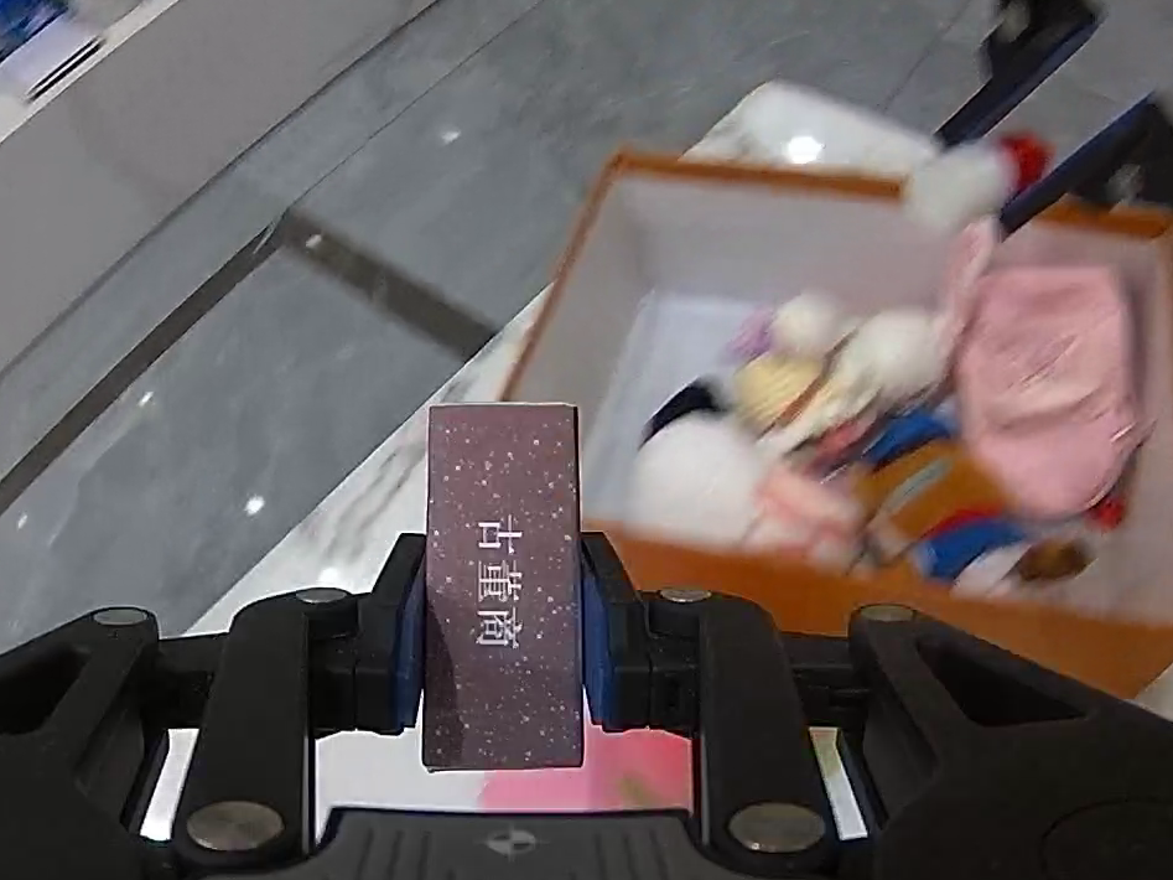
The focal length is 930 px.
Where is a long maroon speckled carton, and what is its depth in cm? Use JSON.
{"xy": [501, 676], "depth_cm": 11.7}
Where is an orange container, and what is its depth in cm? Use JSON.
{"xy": [679, 244], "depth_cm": 51.5}
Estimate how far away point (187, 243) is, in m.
1.36
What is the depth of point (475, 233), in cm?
121.4
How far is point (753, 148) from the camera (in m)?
0.62
